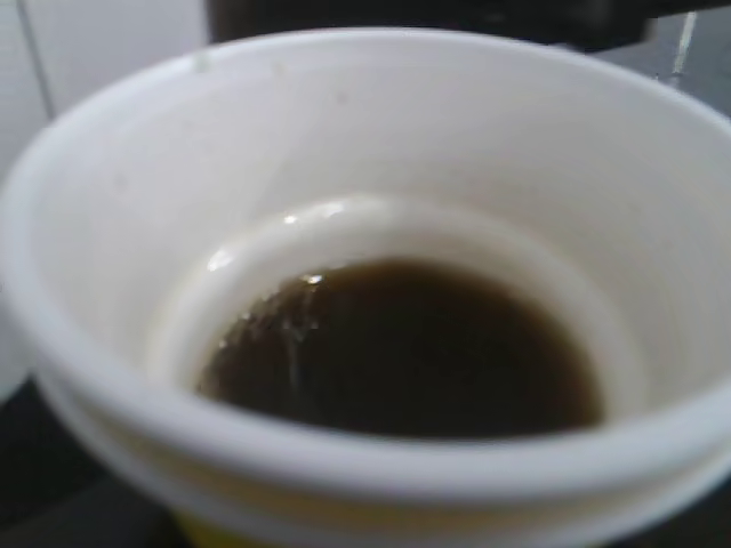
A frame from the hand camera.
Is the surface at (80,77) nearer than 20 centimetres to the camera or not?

nope

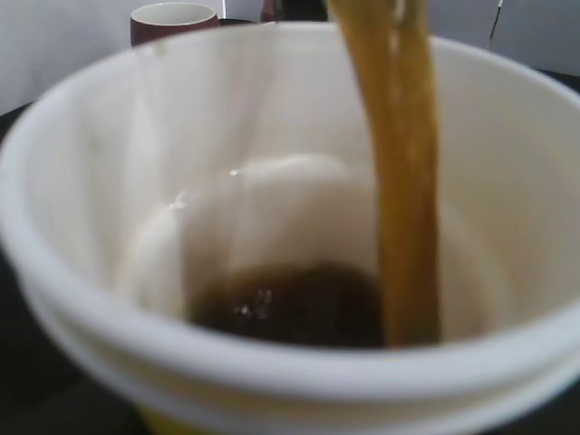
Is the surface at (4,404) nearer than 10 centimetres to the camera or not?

nope

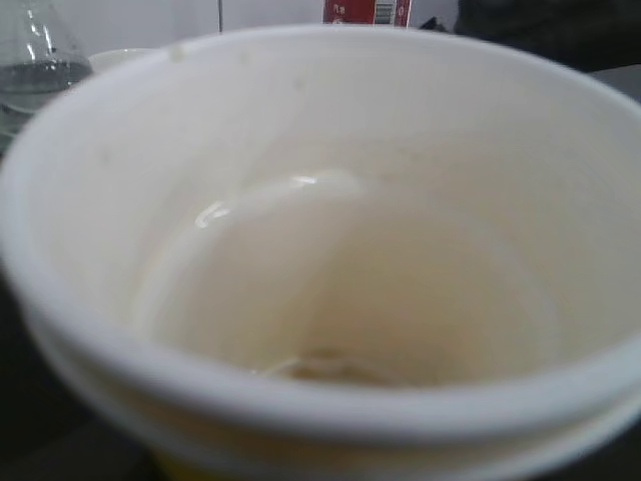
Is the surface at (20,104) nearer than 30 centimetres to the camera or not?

yep

